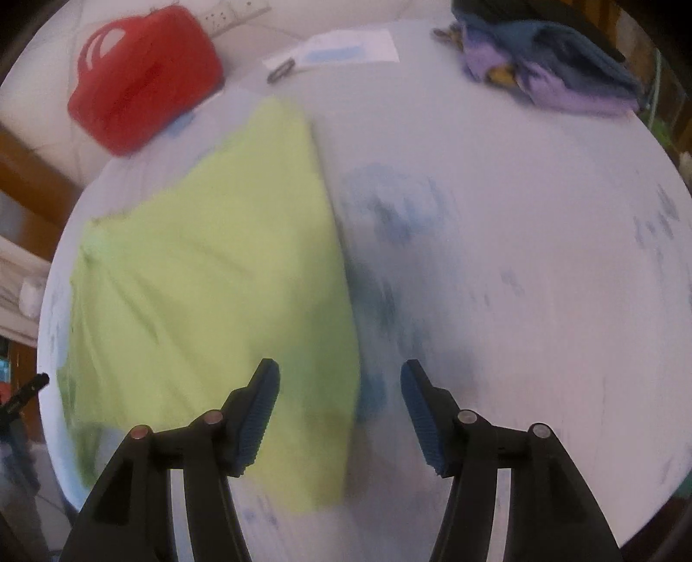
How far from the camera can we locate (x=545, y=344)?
0.144m

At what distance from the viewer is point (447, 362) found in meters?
0.161

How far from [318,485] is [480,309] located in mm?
168

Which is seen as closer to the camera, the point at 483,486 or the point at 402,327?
the point at 483,486

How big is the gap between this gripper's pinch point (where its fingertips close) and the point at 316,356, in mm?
54

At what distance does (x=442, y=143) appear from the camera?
209 mm

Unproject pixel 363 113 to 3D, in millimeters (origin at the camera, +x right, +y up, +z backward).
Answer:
(24, 200, -244)

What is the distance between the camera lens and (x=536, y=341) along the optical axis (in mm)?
147

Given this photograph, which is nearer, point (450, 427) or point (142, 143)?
point (450, 427)

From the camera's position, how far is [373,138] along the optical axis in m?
0.228

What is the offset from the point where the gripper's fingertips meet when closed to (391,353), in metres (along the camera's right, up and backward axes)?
(0.032, -0.002, -0.043)

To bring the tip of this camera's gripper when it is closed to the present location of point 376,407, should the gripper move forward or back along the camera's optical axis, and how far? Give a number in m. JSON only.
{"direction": "forward", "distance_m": 0.036}

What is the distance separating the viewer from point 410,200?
200 millimetres

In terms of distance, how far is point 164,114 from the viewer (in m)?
0.333

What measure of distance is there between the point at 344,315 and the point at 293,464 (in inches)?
4.55

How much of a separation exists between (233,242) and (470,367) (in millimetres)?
211

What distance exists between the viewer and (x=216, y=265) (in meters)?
0.217

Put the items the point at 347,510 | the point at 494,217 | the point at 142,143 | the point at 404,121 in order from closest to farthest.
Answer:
the point at 347,510 → the point at 494,217 → the point at 404,121 → the point at 142,143

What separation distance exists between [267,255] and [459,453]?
0.188 m

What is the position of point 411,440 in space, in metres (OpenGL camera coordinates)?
(0.046, -0.095, -0.153)

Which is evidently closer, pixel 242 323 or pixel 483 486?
pixel 483 486

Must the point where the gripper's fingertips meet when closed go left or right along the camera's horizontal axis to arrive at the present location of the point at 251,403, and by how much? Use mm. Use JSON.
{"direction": "left", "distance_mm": 34}

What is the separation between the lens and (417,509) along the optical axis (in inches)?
5.32

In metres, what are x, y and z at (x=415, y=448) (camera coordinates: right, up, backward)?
(0.049, -0.101, -0.150)

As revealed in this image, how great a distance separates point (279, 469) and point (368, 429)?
75 millimetres

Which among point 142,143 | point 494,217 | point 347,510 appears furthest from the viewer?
point 142,143

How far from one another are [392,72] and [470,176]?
212 millimetres
